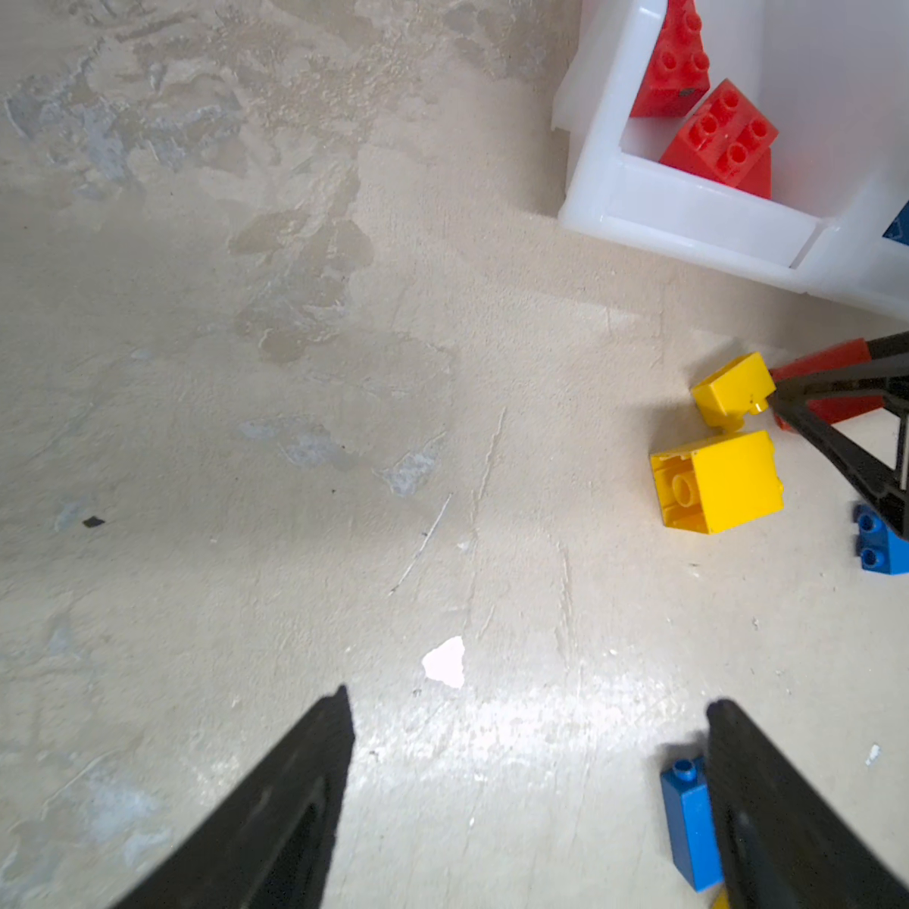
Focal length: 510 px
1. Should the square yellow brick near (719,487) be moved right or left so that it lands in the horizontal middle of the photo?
left
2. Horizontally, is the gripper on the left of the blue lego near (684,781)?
yes
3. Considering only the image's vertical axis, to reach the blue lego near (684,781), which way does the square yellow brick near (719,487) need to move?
down
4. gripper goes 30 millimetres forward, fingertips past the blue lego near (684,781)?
no
